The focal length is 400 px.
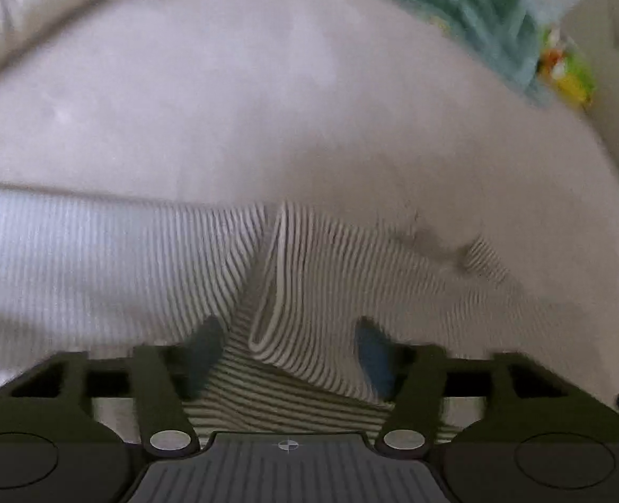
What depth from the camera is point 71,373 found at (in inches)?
3.07

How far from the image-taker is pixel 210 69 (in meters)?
0.277

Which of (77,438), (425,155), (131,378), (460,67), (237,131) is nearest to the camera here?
(77,438)

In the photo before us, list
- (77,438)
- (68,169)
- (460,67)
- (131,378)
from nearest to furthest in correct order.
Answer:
(77,438), (131,378), (68,169), (460,67)

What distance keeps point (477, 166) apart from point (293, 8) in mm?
266

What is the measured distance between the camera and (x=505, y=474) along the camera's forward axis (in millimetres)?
52

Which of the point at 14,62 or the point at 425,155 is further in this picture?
the point at 425,155

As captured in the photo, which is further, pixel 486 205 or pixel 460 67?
pixel 460 67

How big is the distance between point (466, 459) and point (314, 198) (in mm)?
205

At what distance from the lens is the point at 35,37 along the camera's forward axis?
22.9 cm

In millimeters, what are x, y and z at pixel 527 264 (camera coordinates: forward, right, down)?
(317, 196, 13)

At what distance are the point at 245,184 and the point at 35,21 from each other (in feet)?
0.753

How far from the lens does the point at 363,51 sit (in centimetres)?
39.3

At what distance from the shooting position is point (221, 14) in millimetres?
328

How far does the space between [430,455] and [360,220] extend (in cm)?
20.3

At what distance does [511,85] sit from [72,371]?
722 millimetres

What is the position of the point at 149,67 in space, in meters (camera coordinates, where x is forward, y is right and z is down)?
(0.256, -0.119, -0.138)

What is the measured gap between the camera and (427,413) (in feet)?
0.237

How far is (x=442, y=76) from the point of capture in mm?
449

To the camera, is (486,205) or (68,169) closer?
(68,169)

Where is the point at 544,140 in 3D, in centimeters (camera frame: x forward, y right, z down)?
(50.9, 35.9, -16.2)

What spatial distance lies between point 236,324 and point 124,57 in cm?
22.3

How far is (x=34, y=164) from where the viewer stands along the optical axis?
0.612ft
